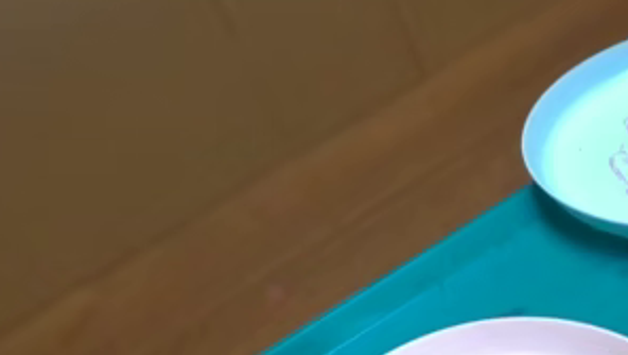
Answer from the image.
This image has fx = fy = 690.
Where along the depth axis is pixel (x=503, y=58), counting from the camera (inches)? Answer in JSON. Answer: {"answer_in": 24.8}
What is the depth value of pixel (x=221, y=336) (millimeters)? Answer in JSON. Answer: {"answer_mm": 454}
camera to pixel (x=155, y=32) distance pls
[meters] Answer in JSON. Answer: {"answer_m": 0.594}
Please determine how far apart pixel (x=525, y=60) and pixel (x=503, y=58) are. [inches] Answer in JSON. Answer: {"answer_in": 1.1}
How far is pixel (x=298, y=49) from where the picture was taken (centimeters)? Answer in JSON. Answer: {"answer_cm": 63.7}
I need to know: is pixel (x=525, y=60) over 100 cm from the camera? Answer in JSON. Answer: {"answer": false}
